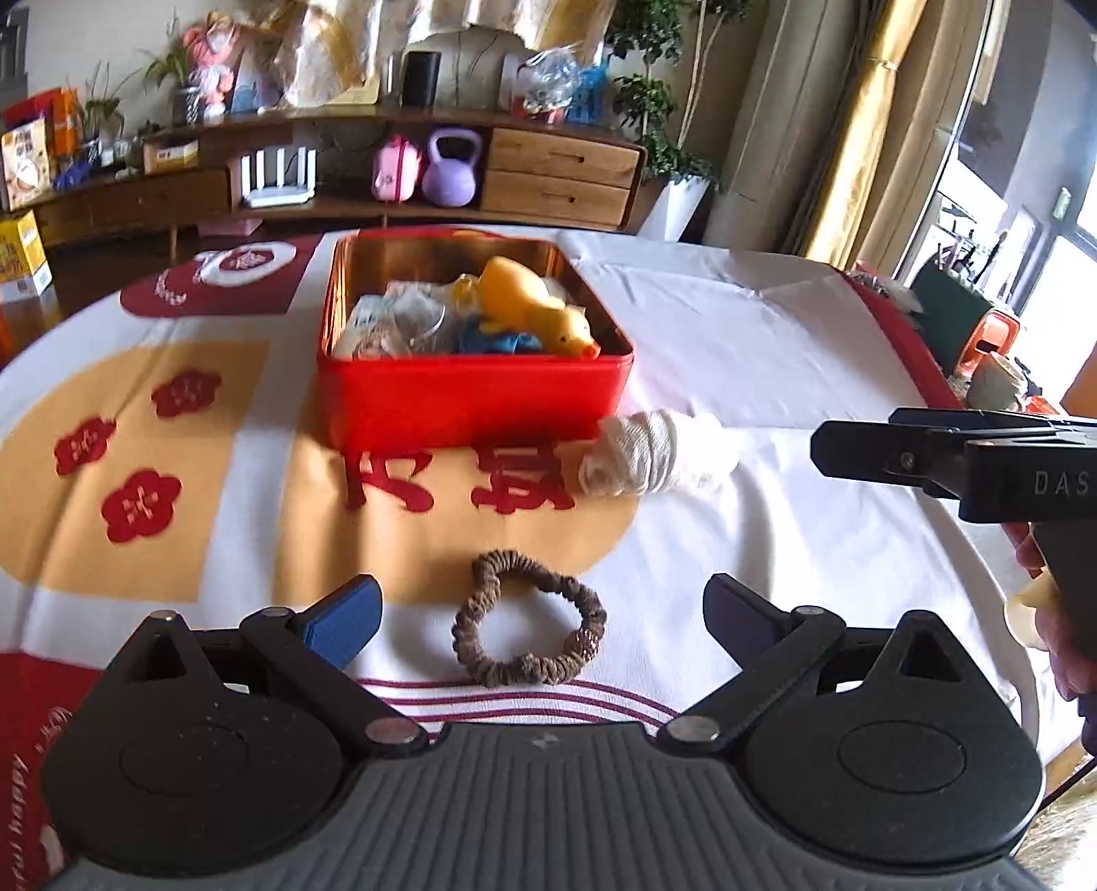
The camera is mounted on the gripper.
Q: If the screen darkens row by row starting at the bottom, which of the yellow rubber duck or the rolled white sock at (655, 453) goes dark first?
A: the rolled white sock
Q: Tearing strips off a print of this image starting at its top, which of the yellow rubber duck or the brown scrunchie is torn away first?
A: the yellow rubber duck
